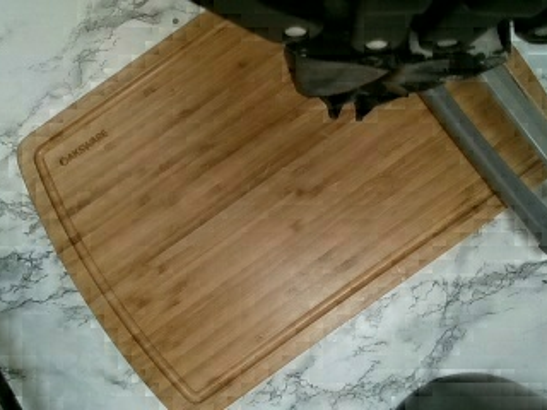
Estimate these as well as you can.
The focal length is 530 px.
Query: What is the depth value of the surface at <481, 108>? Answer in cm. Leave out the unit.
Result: 45.2
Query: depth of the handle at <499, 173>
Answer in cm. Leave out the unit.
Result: 42.7
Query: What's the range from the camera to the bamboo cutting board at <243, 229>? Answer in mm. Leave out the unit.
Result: 451
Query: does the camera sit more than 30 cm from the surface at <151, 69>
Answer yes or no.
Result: Yes.
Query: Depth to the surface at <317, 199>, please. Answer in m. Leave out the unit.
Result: 0.450
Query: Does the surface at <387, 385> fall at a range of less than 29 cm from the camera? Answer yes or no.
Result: No.
